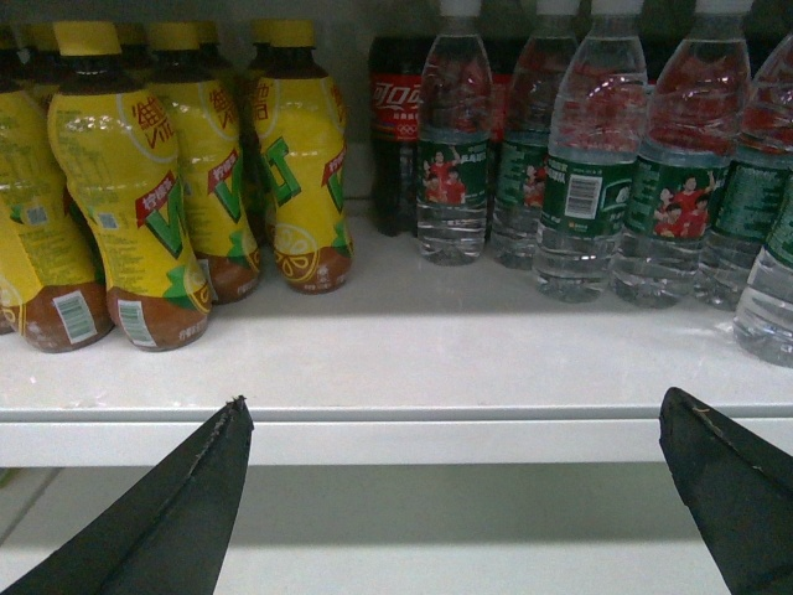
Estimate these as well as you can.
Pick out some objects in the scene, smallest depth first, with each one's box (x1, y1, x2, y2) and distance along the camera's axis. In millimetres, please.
1. yellow tea bottle: [48, 21, 211, 351], 275 mm
2. yellow tea bottle: [0, 79, 113, 352], 325 mm
3. clear plastic water bottle: [612, 0, 752, 307], 327 mm
4. yellow tea bottle: [149, 22, 259, 304], 333 mm
5. clear plastic water bottle: [534, 0, 647, 302], 342 mm
6. yellow tea bottle: [253, 21, 353, 294], 343 mm
7. clear plastic water bottle: [695, 33, 793, 310], 345 mm
8. yellow tea bottle: [195, 21, 238, 100], 374 mm
9. clear plastic water bottle: [491, 0, 580, 270], 383 mm
10. yellow tea bottle: [15, 24, 37, 93], 390 mm
11. clear plastic water bottle: [416, 0, 492, 265], 394 mm
12. yellow tea bottle: [238, 20, 275, 245], 434 mm
13. dark cola bottle: [368, 33, 434, 236], 438 mm

